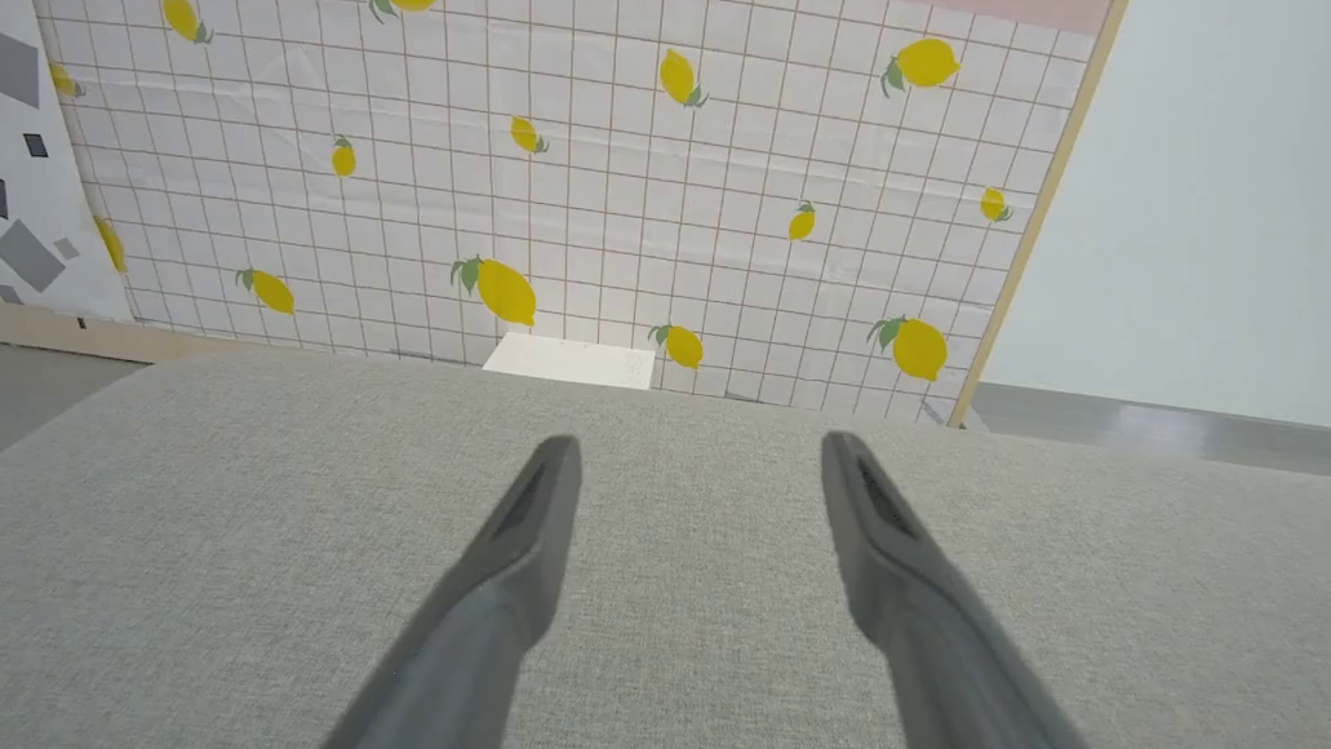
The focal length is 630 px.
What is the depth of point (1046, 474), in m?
0.366
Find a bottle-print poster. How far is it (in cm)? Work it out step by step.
Location: (692, 163)
Endpoints: (91, 195), (1038, 195)
Apparent span = 1038 - 91 = 947 px
Real span ≈ 124.2 cm
Distance from the camera = focal length · real span / apparent span = 630 · 124.2 / 947 = 82.6 cm
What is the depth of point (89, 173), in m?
0.807
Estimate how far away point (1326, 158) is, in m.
0.880
